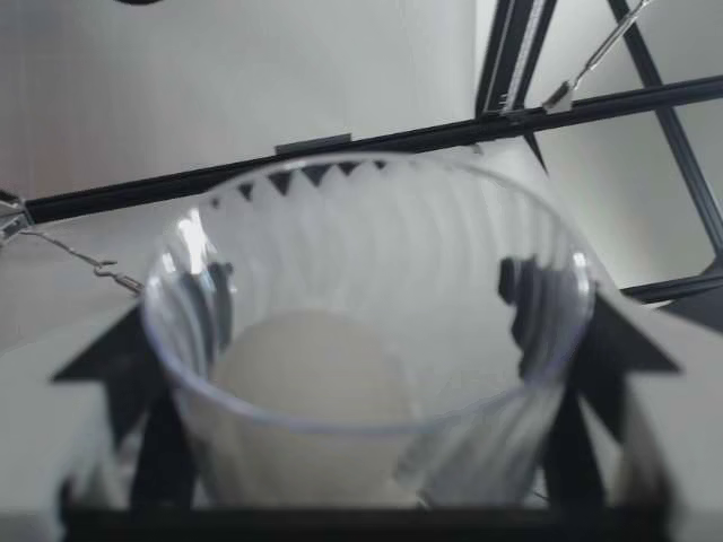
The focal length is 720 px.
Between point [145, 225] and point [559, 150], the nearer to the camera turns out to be point [145, 225].
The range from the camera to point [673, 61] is 1724 mm.
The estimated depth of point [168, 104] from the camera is 790 mm.
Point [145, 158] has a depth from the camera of 803 mm.
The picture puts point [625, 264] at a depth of 1892 mm.
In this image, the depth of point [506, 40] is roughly 682 mm.
